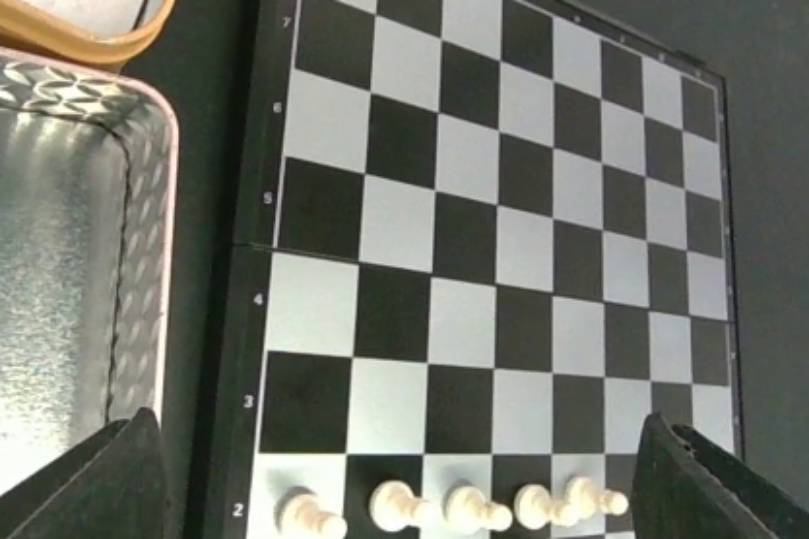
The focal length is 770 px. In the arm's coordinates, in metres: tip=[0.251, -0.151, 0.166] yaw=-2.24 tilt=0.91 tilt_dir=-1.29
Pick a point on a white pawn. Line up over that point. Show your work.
White pawn: at (398, 510)
Going straight down, the gripper lands at: (85, 423)
Gap right in the image ~ 0.097 m
Gap up in the image ~ -0.028 m
Image right, in the arm's axes = (cos(yaw), sin(yaw)) = (cos(-2.24), sin(-2.24)) = (-0.620, -0.784)
Image up, in the arm's axes = (-sin(yaw), cos(yaw)) = (0.784, -0.620)
Move = gap right * image right + gap up * image up = 0.097 * (-0.620, -0.784) + (-0.028) * (0.784, -0.620) = (-0.082, -0.059) m
Goal = tip + move = (0.251, -0.151) + (-0.082, -0.059) = (0.169, -0.210) m
Distance to move = sqrt((-0.082)**2 + (-0.059)**2) = 0.101 m
Lined up before the move (within 0.02 m)? 0.101 >= 0.02, so no
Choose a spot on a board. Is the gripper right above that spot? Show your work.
Board: at (480, 272)
Going straight down, the gripper lands at: (85, 423)
Gap right in the image ~ 0.137 m
Gap up in the image ~ 0.056 m
Image right, in the arm's axes = (cos(yaw), sin(yaw)) = (cos(-2.24), sin(-2.24)) = (-0.620, -0.784)
Image up, in the arm's axes = (-sin(yaw), cos(yaw)) = (0.784, -0.620)
Move = gap right * image right + gap up * image up = 0.137 * (-0.620, -0.784) + 0.056 * (0.784, -0.620) = (-0.041, -0.142) m
Goal = tip + move = (0.251, -0.151) + (-0.041, -0.142) = (0.210, -0.293) m
Distance to move = sqrt((-0.041)**2 + (-0.142)**2) = 0.148 m
Lined up (within 0.02 m)? 0.148 >= 0.02, so no
